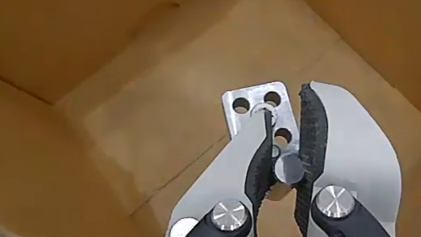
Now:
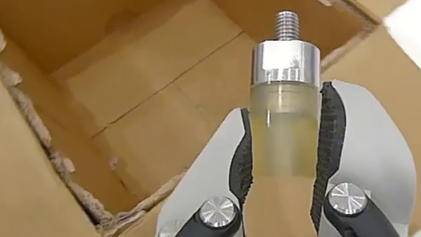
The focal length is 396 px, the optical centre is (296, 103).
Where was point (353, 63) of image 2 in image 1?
out of view
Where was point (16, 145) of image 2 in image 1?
out of view
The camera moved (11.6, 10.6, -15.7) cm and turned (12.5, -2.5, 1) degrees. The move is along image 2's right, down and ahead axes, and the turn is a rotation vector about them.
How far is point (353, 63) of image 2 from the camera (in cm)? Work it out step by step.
Match in image 1: out of view, so can't triangulate
Depth by eye ≈ 27.3 cm
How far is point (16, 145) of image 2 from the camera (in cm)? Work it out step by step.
Match in image 1: out of view, so can't triangulate
Depth by eye ≈ 25.1 cm
